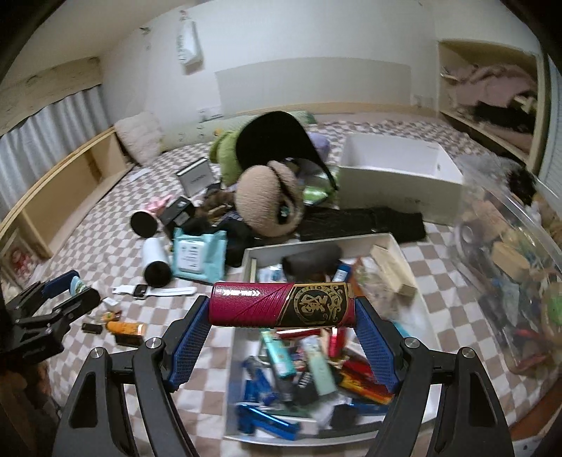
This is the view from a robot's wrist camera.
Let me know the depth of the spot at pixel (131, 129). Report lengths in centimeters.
86.3 cm

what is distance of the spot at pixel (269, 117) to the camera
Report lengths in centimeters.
40.2 cm

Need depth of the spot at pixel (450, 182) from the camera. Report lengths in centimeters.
34.2 cm

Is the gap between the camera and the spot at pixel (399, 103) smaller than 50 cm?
no

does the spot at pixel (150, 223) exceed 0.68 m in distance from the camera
no

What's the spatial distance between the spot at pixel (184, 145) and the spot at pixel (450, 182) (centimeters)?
128.6 cm

